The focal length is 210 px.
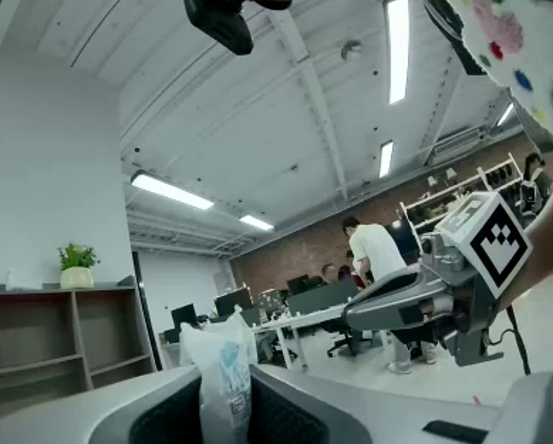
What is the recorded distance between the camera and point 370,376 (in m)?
1.796

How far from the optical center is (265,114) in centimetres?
225.1

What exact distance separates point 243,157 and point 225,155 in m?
0.262

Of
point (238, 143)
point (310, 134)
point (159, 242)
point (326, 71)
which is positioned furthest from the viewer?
point (159, 242)

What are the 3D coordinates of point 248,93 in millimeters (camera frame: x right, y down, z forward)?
(-226, -1219, 1935)

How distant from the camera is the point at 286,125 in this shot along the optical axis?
99.15 inches

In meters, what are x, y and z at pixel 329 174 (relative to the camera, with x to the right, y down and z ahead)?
(0.955, -0.865, 3.994)

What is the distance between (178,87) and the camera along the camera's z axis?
5.138ft

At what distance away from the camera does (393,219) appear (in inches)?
188.98

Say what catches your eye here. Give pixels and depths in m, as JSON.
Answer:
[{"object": "wrapper", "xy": [228, 421], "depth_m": 0.072}]

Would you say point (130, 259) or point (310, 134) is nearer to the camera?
point (130, 259)

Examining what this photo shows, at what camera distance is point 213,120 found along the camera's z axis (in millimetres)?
2040

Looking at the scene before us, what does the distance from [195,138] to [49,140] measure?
5.111 feet

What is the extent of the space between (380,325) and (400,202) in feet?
16.948

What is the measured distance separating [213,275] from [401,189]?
479.4cm

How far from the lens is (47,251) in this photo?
51.1 centimetres

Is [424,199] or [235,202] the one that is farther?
[424,199]

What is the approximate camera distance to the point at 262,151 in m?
2.772
